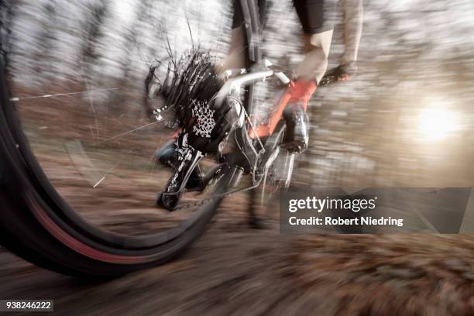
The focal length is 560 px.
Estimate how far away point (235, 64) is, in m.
2.02
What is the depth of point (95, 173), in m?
1.80
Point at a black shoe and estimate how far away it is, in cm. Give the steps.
Pixel: (296, 128)
Edge pixels: (295, 104), (297, 152)
Apparent size = sqrt((297 - 295)^2 + (152 - 104)^2) = 48 px
Real size: about 18.0 cm
Depth = focal length * real size / apparent size = 560 * 18.0 / 48 = 210.0 cm
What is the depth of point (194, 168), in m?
1.94
